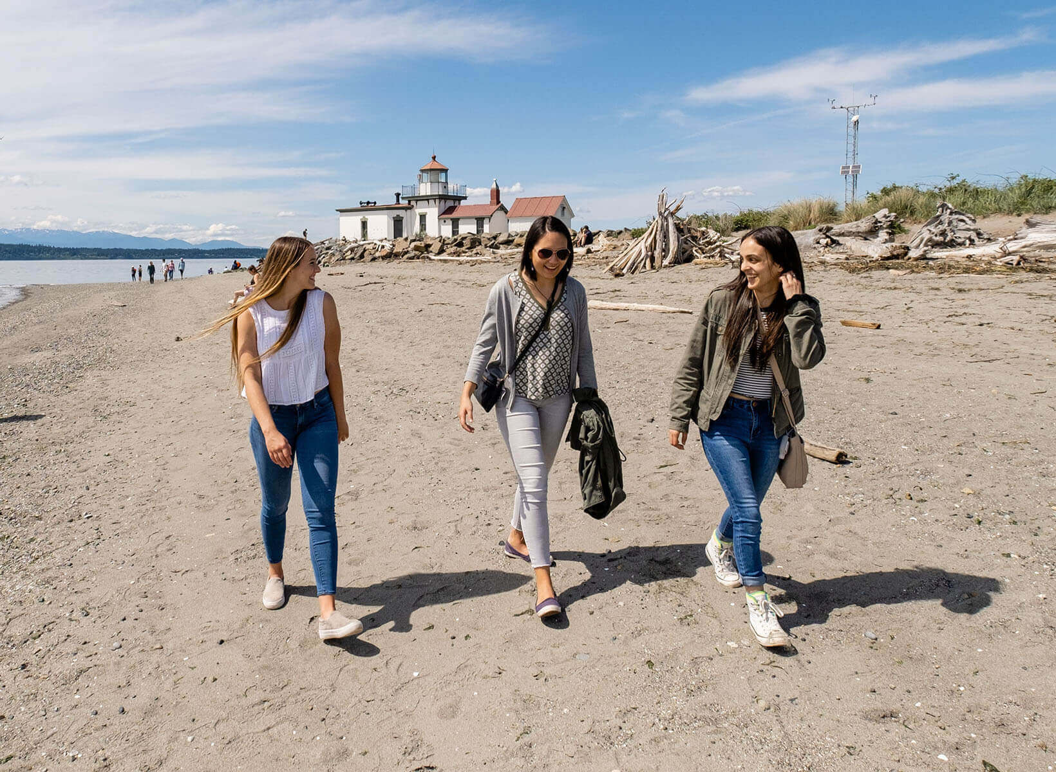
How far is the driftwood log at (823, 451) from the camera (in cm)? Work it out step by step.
Endpoints: (804, 446), (847, 459)
True span ≈ 35.4 cm
Apparent span = √((847 - 804)² + (459 - 446)²) = 45 px
Focal length ≈ 710 px
Depth = focal length · true span / apparent span = 710 · 35.4 / 45 = 558.5 cm
